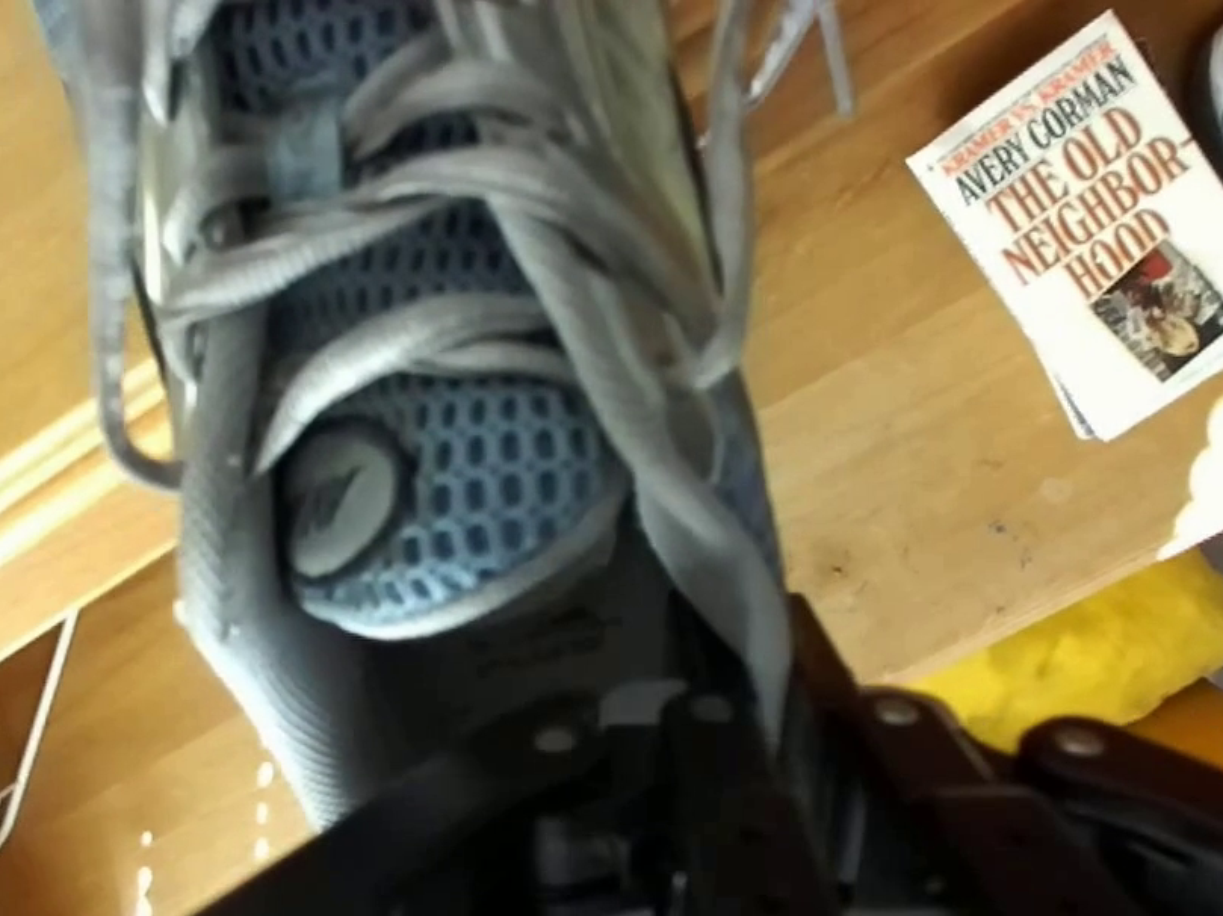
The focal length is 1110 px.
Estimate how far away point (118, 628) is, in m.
0.716
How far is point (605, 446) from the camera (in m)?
0.137
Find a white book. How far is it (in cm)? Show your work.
Pixel: (1071, 183)
Opposite edges: (1009, 85), (1198, 381)
Span in pixels = √((1198 - 1009)² + (381 - 85)²) = 351 px
Actual span ≈ 17.4 cm
Depth = focal length · actual span / span in pixels = 1110 · 17.4 / 351 = 55.0 cm
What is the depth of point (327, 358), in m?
0.136
